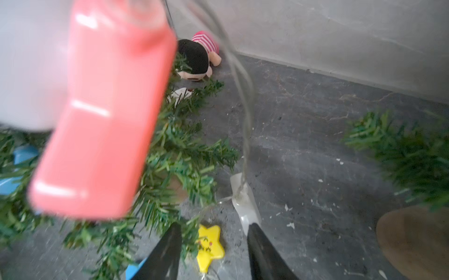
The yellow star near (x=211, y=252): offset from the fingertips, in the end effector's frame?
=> Left by 0.9 cm / down by 15.5 cm / forward by 7.6 cm
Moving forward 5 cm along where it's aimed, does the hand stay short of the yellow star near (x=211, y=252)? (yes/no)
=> Yes
